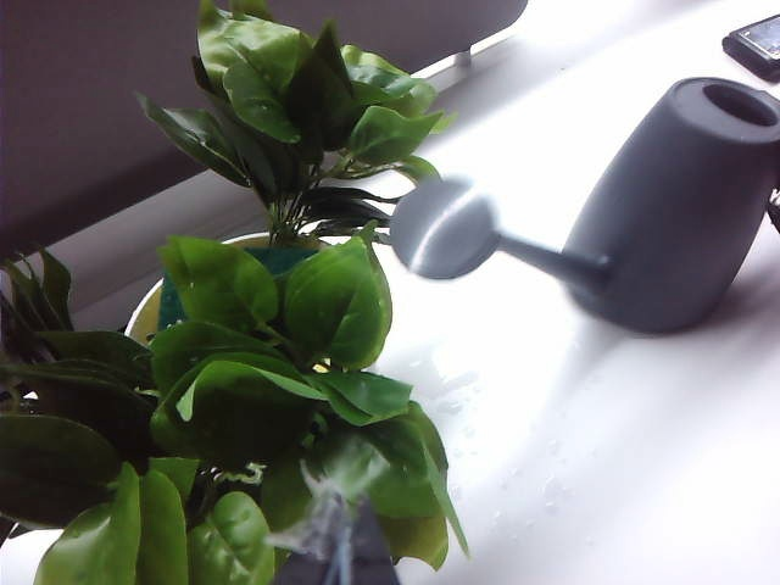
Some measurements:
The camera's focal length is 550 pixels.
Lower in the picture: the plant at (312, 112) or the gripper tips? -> The gripper tips.
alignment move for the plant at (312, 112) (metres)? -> 0.044 m to the left and 0.016 m up.
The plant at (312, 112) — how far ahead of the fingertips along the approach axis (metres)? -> 0.263 m.
